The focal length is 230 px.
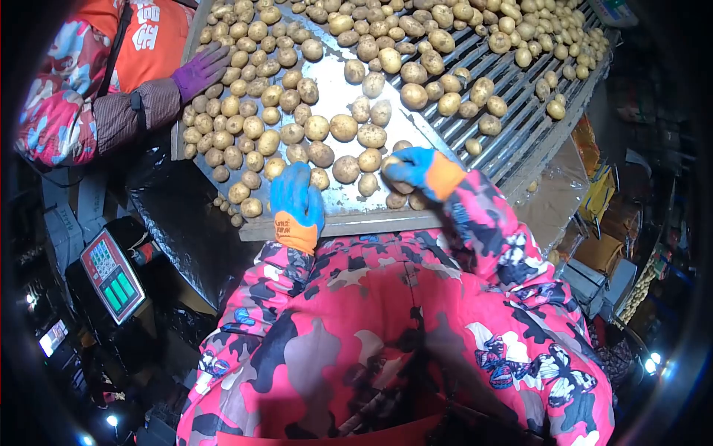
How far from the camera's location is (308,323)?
170mm

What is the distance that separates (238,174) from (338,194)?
248 millimetres

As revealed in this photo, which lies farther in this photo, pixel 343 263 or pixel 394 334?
pixel 343 263

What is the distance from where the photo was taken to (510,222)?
0.27 metres

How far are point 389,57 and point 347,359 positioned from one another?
0.47m

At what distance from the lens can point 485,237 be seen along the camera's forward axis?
0.29 m

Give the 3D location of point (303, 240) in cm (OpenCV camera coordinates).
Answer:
(-9.2, 4.1, 38.9)

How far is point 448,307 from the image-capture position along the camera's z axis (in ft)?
0.58

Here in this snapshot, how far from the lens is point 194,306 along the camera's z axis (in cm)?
96.3

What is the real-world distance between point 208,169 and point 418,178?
1.572ft

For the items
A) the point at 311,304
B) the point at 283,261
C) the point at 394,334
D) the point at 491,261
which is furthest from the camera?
the point at 283,261

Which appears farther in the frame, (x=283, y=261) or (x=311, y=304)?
(x=283, y=261)

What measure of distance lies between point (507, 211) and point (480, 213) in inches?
1.73

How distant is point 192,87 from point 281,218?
1.181 feet

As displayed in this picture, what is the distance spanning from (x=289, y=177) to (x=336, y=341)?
1.012ft

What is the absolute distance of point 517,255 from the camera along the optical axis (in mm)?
256

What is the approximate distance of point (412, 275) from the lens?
0.21 meters

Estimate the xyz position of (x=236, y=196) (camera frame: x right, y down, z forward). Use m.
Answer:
(-0.258, -0.045, 0.443)

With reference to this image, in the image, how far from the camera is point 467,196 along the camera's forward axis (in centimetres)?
30.1

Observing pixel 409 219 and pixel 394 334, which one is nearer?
pixel 394 334

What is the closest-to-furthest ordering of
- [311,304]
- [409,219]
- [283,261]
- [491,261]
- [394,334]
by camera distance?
[394,334], [311,304], [491,261], [283,261], [409,219]

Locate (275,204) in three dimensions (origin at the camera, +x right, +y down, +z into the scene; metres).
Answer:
(-0.150, -0.022, 0.402)

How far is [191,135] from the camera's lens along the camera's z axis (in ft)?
1.31
